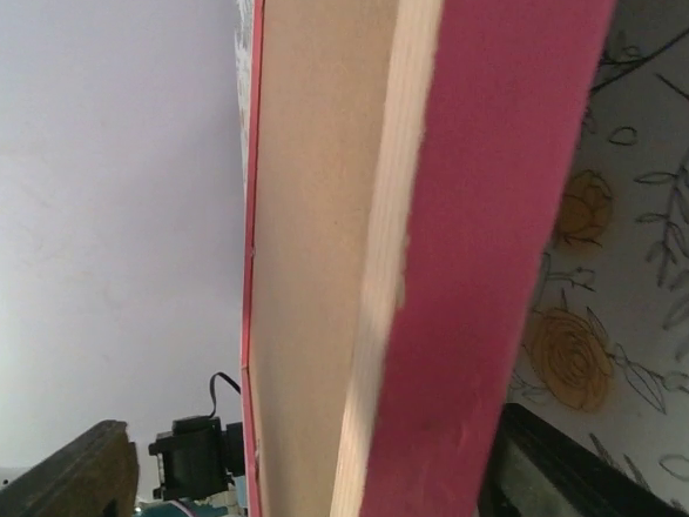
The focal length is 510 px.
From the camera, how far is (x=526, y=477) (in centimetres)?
7.4

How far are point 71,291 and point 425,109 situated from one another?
0.839 meters

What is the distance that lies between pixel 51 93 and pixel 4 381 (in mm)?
475

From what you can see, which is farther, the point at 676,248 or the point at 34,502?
the point at 676,248

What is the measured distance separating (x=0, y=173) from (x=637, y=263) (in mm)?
798

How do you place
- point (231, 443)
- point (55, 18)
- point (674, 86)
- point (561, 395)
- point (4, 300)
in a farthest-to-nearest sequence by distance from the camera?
point (4, 300), point (55, 18), point (231, 443), point (561, 395), point (674, 86)

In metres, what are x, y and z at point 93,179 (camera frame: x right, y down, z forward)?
(-0.376, -0.119, 0.719)

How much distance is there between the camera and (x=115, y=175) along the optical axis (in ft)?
2.387

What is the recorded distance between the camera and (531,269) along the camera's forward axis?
71 millimetres

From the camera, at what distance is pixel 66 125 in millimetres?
682

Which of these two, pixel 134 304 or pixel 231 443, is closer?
pixel 231 443

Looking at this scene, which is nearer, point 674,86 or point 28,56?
point 674,86

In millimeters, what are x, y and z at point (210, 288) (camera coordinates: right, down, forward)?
(-229, 51, 842)

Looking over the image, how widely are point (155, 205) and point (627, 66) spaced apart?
2.429ft

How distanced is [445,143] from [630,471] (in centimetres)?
10.4

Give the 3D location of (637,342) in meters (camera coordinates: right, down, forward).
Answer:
(0.065, 0.019, 0.118)

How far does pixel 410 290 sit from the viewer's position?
0.222ft

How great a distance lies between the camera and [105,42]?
26.16 inches

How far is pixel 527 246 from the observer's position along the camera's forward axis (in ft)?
0.226

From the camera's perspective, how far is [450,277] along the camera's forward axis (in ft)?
0.224

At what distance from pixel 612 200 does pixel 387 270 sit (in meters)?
0.076

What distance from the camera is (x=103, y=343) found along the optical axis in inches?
31.98

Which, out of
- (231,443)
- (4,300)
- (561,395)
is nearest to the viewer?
(561,395)
